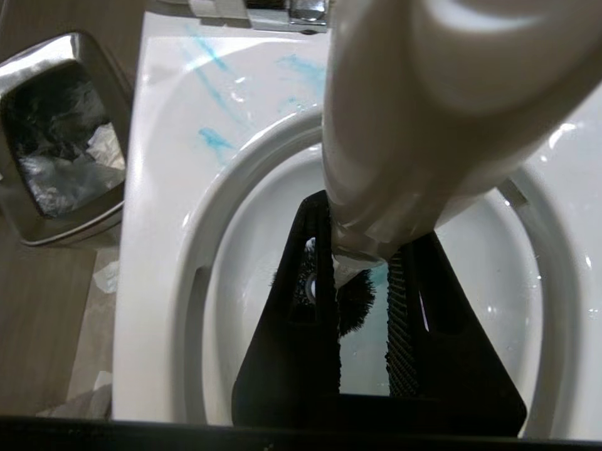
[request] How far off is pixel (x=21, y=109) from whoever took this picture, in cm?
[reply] 50.1
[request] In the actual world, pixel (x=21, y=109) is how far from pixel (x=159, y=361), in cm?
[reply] 39.9
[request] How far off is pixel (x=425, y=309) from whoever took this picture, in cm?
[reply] 8.7
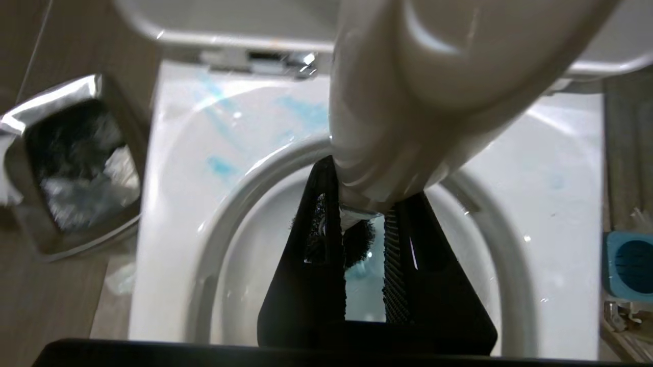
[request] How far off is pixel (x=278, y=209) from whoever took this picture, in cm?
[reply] 35.5
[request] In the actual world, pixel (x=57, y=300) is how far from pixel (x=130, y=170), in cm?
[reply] 27.0
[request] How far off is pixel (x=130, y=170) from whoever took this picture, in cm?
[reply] 52.9
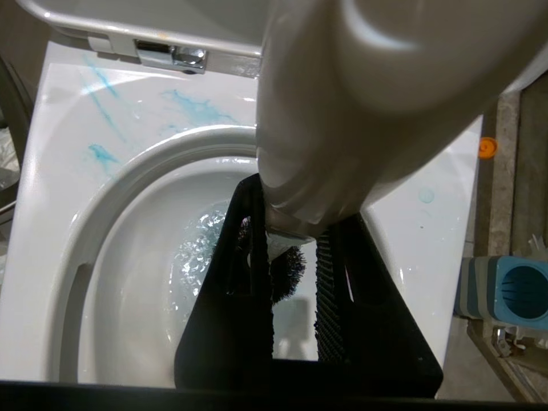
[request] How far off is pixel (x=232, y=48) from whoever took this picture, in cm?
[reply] 28.7
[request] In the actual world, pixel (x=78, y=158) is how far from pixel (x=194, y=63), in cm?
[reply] 12.8
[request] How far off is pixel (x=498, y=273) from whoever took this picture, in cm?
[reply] 57.8
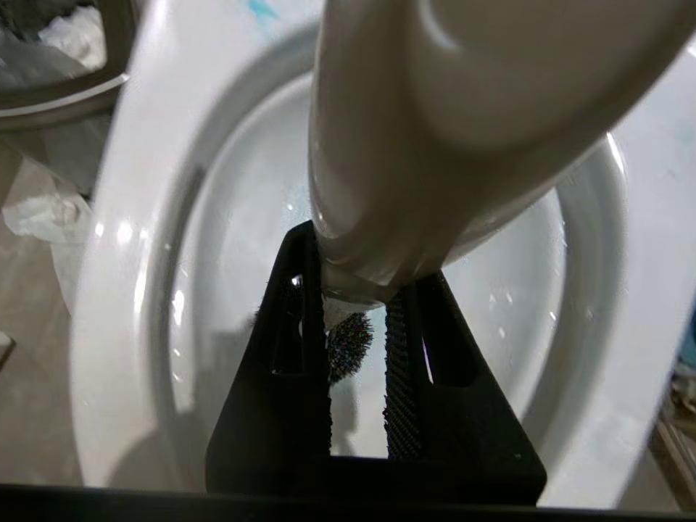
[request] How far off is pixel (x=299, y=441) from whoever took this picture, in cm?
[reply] 7.2
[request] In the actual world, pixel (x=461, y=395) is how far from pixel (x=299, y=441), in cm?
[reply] 2.9
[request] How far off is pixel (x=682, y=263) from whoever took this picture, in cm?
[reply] 31.1
